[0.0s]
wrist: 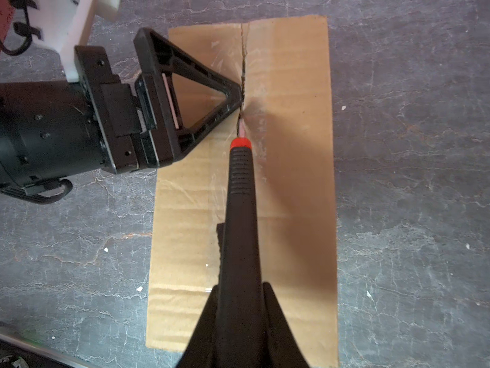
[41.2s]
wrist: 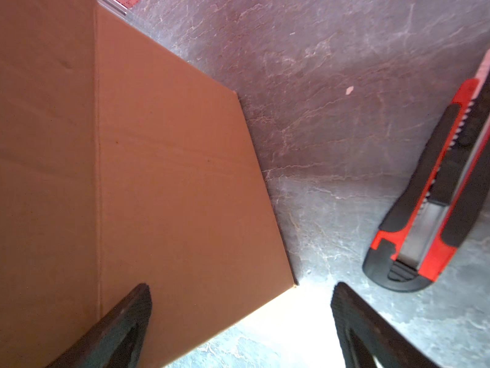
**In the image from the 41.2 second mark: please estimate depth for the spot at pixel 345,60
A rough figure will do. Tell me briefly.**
Approximately 0.19 meters.

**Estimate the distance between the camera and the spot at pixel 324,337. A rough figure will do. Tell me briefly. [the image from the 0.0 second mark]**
Estimated at 0.13 meters.

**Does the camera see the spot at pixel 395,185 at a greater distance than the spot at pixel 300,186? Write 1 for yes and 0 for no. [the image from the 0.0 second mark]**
1

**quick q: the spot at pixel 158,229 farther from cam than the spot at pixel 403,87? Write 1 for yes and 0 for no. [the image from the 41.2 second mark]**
0

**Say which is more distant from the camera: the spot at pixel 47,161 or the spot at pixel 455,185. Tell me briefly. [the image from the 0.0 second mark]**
It would be the spot at pixel 455,185.

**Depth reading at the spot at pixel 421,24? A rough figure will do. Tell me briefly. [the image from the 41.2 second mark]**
Roughly 0.16 meters from the viewpoint.

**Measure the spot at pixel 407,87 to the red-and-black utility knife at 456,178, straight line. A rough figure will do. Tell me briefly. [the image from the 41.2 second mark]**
Close to 0.07 meters.

